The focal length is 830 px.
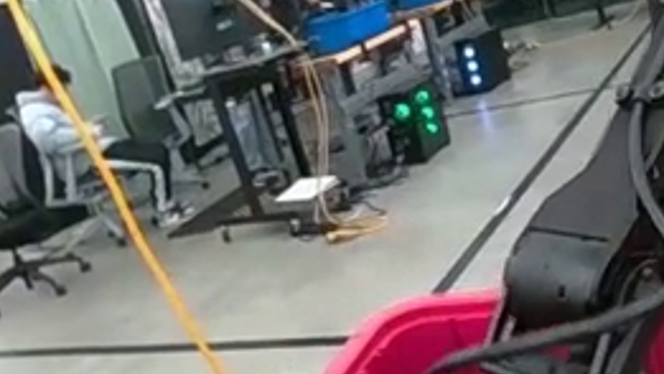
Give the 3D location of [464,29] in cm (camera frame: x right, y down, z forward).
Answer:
(92.8, -108.8, 575.9)

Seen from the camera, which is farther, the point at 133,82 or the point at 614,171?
the point at 133,82

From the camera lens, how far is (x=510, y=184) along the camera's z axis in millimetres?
4036

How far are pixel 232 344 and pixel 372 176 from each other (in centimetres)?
187.4

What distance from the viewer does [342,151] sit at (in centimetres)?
472.7

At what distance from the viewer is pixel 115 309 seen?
13.118 feet

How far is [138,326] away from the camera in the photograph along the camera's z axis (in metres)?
3.70

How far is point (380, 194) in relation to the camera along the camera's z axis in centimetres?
452.3

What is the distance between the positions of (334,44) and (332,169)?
699mm

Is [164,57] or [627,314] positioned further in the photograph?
[164,57]

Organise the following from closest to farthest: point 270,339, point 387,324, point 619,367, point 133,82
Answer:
point 619,367
point 387,324
point 270,339
point 133,82

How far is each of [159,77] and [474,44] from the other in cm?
214.4

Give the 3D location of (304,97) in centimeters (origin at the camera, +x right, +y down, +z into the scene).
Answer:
(-14.4, -49.1, 470.6)

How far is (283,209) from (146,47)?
200.7 cm

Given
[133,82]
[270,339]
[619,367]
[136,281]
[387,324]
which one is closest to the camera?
[619,367]

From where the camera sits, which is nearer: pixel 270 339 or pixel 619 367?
pixel 619 367

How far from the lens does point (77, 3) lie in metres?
5.50

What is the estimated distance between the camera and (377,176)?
190.32 inches

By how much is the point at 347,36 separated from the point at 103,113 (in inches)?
67.16

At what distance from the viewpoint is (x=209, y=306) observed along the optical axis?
3.66 m

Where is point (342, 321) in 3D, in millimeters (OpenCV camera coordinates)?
(43, 513, 3116)

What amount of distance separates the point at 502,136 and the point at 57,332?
271.7 centimetres

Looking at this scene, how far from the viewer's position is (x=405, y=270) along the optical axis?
339.3 cm
